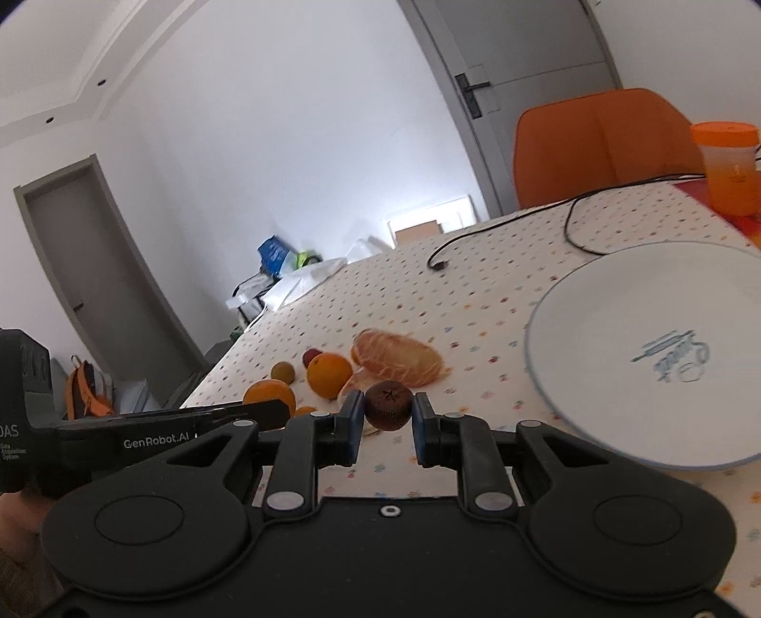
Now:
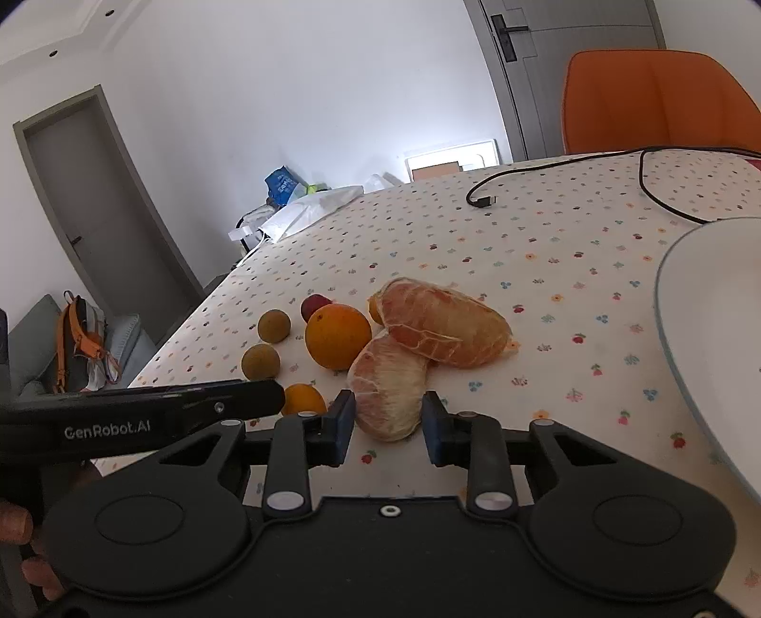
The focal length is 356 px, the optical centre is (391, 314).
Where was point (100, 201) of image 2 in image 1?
[100, 269]
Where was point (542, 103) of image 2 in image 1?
[510, 155]
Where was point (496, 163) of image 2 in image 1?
[472, 217]
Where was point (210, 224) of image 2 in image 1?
[208, 292]
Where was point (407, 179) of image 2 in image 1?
[390, 241]
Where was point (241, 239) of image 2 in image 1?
[238, 307]
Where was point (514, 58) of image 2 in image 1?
[479, 114]
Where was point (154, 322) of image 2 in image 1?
[160, 387]
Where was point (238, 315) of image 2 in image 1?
[252, 369]
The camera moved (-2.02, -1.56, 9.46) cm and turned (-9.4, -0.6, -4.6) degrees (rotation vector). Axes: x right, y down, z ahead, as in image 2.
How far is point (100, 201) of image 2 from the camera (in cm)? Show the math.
Same point in image 1: (100, 269)
Lens distortion: too large to triangulate
Depth: about 182.1 cm
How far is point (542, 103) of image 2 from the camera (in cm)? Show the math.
Same point in image 1: (510, 155)
Lens distortion: too large to triangulate
Depth: about 127.6 cm
